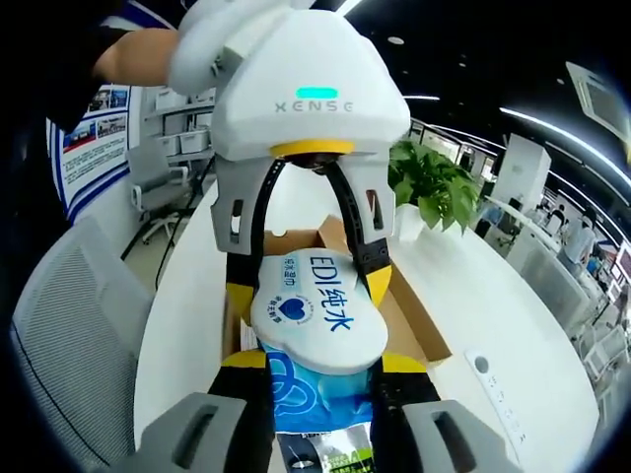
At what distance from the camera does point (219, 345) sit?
0.265 meters

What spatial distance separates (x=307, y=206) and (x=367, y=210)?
2.011 ft

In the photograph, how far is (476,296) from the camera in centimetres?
45.1

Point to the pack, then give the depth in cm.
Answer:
(315,305), 10.9 cm

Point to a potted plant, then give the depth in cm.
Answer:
(439,192), 48.1 cm

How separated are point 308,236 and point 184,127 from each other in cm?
311.4

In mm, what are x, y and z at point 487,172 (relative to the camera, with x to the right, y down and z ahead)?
(4421, -2191, 4082)

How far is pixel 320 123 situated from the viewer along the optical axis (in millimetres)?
44

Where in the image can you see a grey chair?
[69,335]

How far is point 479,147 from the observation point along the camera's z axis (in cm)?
404.4

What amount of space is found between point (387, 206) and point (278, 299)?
0.085 m

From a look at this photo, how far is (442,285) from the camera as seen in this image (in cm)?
46.9

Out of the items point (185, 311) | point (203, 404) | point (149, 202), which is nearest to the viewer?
point (203, 404)

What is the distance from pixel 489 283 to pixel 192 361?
778 millimetres

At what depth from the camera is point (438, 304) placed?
409mm

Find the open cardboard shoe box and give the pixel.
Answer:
(415, 315)

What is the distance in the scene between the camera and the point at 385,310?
0.353 metres

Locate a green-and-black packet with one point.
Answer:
[320,458]

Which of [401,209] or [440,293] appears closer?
[440,293]

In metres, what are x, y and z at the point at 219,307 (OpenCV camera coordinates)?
(-0.185, 0.096, 0.321)

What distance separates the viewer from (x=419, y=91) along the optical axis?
3.509 m

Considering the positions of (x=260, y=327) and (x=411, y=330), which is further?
(x=411, y=330)
